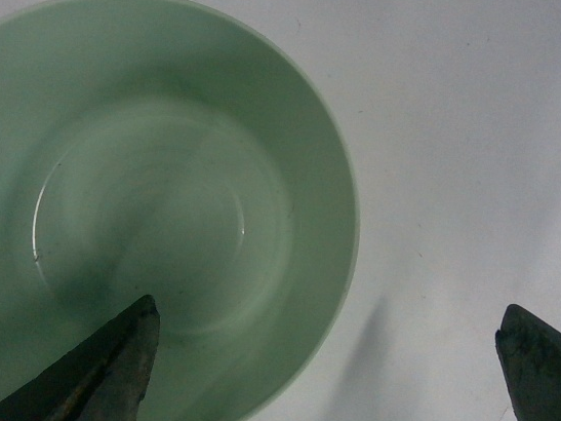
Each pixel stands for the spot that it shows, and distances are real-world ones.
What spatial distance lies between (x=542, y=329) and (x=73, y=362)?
0.301 ft

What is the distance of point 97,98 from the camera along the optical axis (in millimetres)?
140

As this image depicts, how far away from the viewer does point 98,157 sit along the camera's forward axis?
0.147m

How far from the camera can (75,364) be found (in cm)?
7.5

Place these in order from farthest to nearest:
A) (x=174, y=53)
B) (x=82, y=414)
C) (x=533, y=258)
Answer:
(x=533, y=258) > (x=174, y=53) > (x=82, y=414)

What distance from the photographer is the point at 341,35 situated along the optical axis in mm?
166

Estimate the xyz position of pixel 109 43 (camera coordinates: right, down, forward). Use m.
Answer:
(-0.050, -0.048, 0.123)

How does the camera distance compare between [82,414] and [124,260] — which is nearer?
[82,414]

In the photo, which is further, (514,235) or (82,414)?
(514,235)

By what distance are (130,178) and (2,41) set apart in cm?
5.5

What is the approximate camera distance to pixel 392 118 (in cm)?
16.5

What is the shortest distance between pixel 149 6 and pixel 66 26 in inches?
0.90

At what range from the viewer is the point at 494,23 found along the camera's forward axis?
0.176 metres

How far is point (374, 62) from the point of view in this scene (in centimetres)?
16.6

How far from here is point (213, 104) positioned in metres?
0.148

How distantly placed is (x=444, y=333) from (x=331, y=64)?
0.375 ft

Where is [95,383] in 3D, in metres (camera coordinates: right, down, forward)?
(-0.033, 0.031, 0.074)

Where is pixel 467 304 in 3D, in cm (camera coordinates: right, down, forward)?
(7.3, 3.7, 16.0)

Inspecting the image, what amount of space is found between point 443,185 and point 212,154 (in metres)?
0.091

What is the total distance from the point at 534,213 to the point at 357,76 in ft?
0.299

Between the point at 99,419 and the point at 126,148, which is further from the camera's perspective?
the point at 126,148

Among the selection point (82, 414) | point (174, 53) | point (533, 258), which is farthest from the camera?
point (533, 258)

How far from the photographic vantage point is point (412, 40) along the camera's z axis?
6.69 inches
